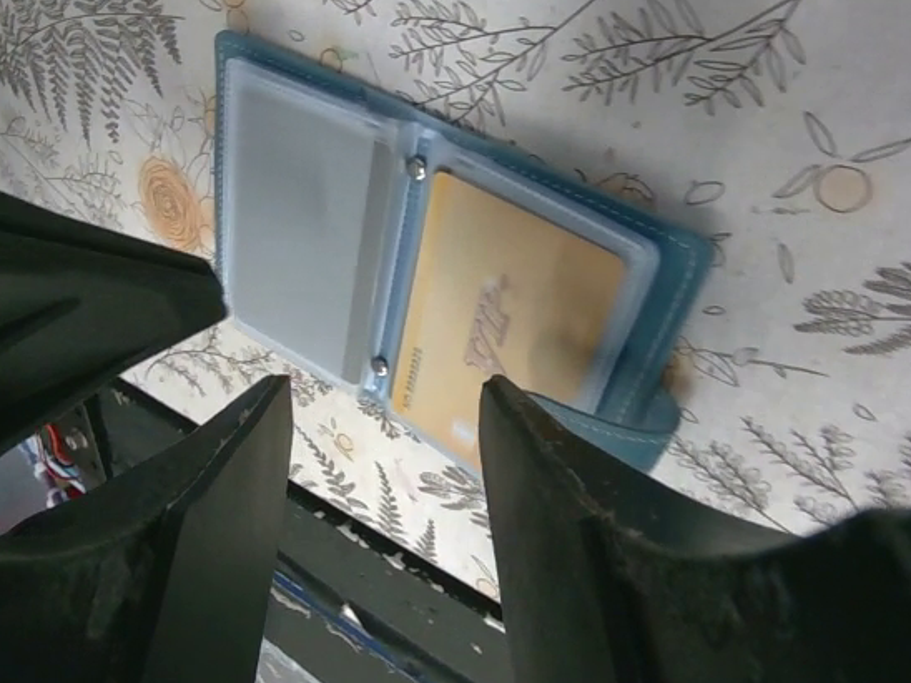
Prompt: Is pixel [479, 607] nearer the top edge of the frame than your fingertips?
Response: No.

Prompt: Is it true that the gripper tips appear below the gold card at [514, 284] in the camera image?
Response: Yes.

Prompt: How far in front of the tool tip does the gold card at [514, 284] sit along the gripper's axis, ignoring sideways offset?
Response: Approximately 37 mm.

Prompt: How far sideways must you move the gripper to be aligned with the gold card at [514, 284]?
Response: 33 mm right.

